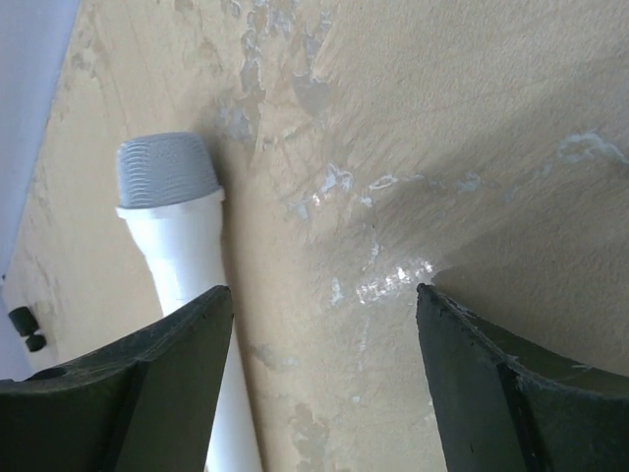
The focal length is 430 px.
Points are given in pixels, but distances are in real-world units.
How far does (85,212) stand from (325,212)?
290 mm

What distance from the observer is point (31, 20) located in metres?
0.32

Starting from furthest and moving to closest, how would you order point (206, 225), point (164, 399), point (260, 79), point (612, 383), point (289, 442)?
point (289, 442)
point (206, 225)
point (260, 79)
point (164, 399)
point (612, 383)

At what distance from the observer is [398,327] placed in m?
0.16

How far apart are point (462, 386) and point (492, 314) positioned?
0.148 feet

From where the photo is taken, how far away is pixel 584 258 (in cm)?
11.2

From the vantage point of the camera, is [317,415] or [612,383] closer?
[612,383]

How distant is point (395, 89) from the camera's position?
0.459ft

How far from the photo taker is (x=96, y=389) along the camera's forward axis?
0.07m

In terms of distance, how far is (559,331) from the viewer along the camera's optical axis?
0.12 metres

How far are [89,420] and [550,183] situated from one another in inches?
4.63

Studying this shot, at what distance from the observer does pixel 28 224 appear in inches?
21.41

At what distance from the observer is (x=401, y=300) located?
0.16 m

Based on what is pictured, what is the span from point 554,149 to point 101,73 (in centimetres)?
28.4

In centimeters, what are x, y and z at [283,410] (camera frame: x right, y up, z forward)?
(-1.7, -9.7, 23.7)

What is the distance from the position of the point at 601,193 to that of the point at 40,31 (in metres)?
0.39

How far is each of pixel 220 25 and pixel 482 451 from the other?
0.624 feet

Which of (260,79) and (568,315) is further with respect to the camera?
(260,79)

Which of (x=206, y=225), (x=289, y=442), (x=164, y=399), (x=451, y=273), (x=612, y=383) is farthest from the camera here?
(x=289, y=442)

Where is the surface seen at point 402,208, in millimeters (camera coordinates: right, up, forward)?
(31, 9, 149)

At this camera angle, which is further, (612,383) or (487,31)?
(487,31)

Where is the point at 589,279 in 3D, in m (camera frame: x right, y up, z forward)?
(0.075, -0.012, 0.113)

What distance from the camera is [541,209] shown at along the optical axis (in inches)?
4.62
